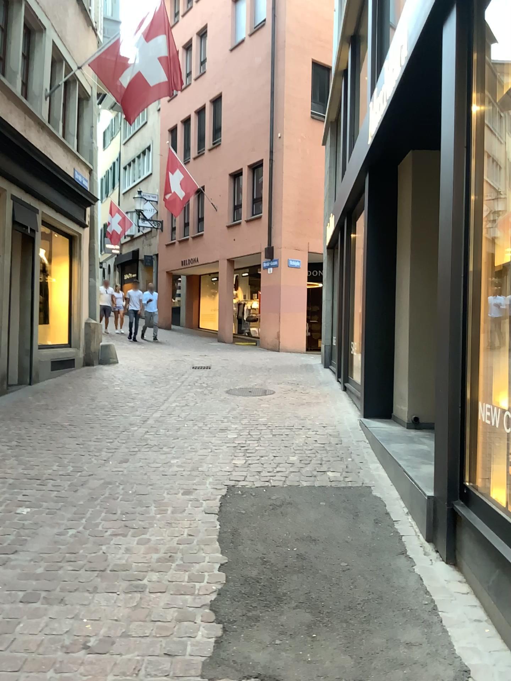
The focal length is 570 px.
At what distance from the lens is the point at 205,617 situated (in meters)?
2.28

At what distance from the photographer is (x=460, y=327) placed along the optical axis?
2803 mm

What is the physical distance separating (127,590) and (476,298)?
2.12m

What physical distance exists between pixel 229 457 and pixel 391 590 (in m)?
2.27

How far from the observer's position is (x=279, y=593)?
8.09 ft

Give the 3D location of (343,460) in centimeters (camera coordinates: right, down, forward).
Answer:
(71, 102, 453)

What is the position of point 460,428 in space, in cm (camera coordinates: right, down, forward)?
(101, 47, 278)

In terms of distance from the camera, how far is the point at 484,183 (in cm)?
280

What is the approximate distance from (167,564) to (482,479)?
5.14ft

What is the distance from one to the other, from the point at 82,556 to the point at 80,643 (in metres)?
0.74

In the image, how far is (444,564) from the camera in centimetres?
271

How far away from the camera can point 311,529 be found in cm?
317

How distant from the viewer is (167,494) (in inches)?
146

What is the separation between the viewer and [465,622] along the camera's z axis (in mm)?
2240

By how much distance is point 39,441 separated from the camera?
4.96 meters

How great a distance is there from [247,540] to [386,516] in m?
0.88

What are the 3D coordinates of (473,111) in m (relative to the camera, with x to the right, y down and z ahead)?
(1.09, -1.10, 2.81)
